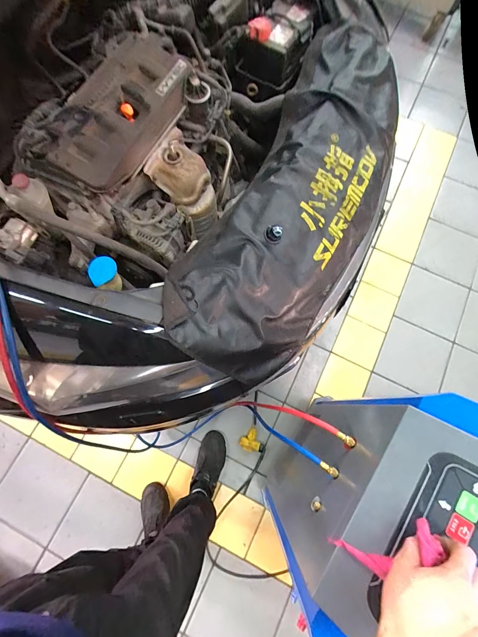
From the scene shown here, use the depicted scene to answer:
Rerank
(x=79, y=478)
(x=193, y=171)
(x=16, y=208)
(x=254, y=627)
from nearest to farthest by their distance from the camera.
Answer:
(x=16, y=208), (x=193, y=171), (x=254, y=627), (x=79, y=478)

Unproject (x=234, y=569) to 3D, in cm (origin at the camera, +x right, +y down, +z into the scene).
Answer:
(-1.6, 98.2, 118.6)

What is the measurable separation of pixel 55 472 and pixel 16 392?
0.934 metres

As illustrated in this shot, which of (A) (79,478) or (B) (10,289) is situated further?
(A) (79,478)

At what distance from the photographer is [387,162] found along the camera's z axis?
86.0 cm

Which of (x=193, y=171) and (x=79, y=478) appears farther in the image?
(x=79, y=478)

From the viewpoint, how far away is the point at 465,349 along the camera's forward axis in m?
1.461

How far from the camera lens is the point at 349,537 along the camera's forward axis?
46.1cm

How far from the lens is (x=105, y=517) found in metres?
1.258

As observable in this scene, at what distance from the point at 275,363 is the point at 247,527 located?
0.843m

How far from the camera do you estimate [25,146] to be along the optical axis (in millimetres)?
737

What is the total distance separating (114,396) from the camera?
0.650 m

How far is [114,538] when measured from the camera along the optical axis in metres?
1.231

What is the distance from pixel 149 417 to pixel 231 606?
0.952 meters

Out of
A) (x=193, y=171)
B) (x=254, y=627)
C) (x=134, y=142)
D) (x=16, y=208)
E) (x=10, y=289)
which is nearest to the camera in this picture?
(x=10, y=289)

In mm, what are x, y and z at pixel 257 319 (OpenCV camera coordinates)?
(40, 3, 678)

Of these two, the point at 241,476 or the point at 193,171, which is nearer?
the point at 193,171

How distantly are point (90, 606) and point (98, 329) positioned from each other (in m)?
0.473

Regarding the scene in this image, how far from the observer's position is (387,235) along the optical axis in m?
1.587

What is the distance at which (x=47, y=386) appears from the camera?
0.604m

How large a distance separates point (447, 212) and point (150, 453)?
1.948 metres

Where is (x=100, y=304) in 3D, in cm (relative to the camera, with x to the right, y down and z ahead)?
(-26.7, -2.7, 58.4)

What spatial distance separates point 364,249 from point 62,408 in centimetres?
90.1
